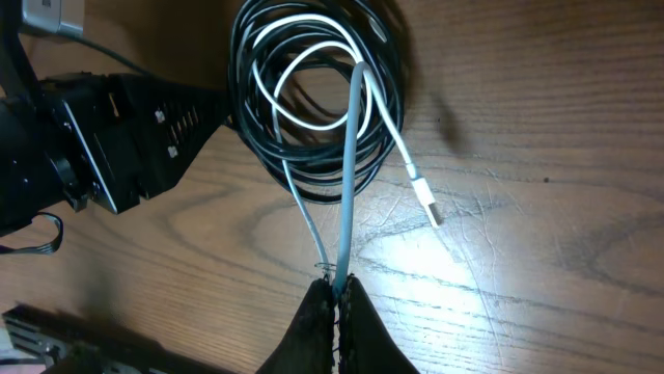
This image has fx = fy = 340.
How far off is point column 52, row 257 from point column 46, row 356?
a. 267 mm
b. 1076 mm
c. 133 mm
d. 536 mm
c
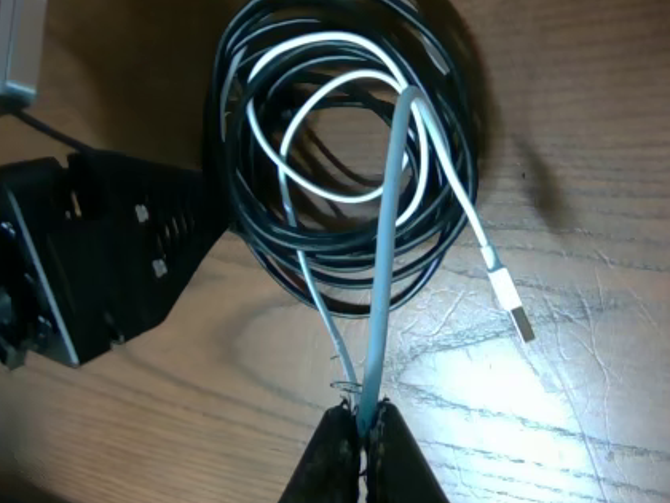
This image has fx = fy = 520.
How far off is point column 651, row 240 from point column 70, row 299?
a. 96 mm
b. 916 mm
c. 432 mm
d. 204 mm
d
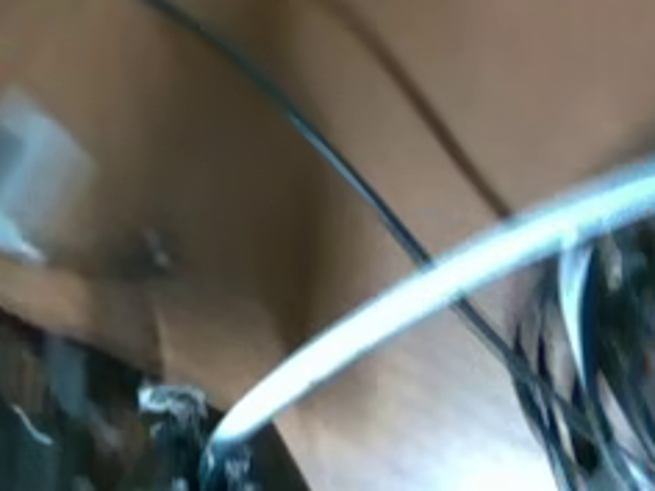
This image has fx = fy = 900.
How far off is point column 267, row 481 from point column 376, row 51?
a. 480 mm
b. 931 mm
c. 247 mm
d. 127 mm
c
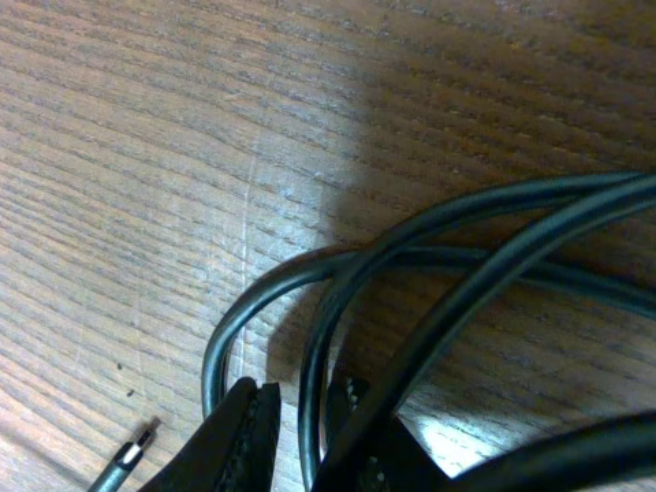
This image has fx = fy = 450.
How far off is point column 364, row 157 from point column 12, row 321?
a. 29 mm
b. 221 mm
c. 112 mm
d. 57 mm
c
